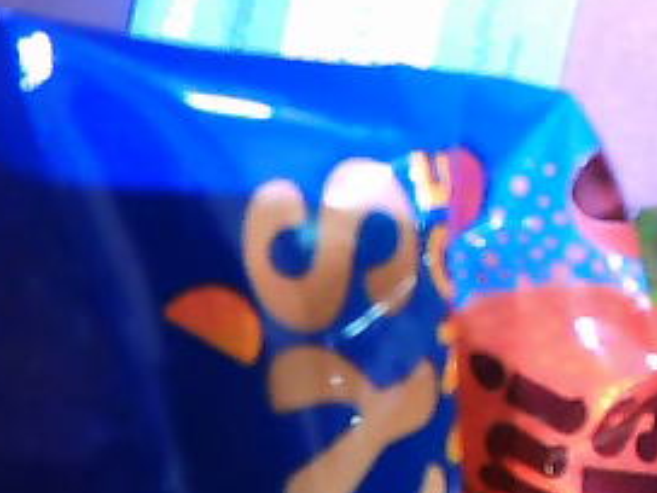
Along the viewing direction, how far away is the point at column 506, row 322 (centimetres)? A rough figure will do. I'd estimate 12 centimetres.
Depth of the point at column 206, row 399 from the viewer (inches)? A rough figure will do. The depth is 3 inches.
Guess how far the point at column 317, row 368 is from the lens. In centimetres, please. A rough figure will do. Looks like 8 centimetres.
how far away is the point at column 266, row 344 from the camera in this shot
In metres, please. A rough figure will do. Approximately 0.08 metres.
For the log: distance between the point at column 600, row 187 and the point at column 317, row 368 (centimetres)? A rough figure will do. Roughly 5 centimetres.
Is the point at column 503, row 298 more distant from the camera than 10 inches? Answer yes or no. no
